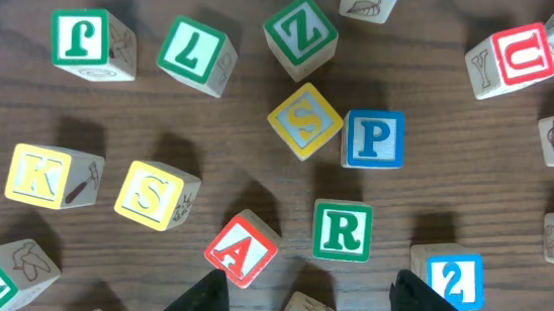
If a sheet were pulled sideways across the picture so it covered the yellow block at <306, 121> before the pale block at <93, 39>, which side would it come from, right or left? Right.
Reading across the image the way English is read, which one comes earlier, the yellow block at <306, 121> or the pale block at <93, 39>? The pale block.
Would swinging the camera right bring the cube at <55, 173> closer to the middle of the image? No.
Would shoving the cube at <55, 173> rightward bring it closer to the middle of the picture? Yes.
